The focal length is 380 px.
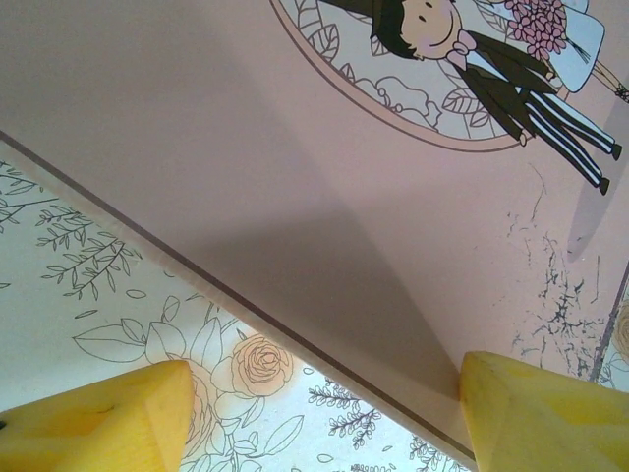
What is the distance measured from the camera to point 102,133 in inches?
3.37

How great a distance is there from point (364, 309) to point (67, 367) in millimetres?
120

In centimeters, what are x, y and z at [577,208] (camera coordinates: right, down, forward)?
(8.1, -0.9, 11.9)

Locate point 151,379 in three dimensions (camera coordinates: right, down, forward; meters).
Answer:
(-0.035, 0.030, 0.080)

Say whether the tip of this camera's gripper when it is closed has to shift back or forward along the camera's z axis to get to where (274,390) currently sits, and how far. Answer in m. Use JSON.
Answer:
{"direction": "forward", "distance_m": 0.068}

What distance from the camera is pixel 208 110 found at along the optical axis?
0.092m

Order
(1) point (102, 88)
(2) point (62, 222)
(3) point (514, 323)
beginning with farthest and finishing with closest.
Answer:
(2) point (62, 222)
(3) point (514, 323)
(1) point (102, 88)

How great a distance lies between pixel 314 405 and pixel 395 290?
9.2 cm

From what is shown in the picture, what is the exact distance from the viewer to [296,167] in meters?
0.096

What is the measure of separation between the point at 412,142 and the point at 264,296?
0.191 ft

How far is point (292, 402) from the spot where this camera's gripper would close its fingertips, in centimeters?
7.9

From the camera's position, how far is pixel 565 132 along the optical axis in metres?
0.121

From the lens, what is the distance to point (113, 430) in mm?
63

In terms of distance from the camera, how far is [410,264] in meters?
0.101

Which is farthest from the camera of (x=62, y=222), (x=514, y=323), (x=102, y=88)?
(x=62, y=222)

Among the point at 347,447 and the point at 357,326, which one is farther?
the point at 347,447

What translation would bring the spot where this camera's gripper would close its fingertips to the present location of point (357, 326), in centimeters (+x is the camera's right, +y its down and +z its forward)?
(0.8, -1.2, 0.0)

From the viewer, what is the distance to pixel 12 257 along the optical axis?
0.144 m

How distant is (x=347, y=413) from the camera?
169mm

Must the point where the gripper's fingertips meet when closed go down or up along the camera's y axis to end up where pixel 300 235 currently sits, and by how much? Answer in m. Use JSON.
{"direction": "up", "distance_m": 0.035}

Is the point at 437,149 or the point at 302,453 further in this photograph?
the point at 302,453

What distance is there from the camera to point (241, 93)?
0.310ft

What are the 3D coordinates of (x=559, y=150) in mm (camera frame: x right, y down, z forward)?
(76, -27, 119)

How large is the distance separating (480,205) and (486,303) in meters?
0.028

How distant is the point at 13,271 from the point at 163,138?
0.336 feet

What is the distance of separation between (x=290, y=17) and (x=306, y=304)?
7.4 centimetres
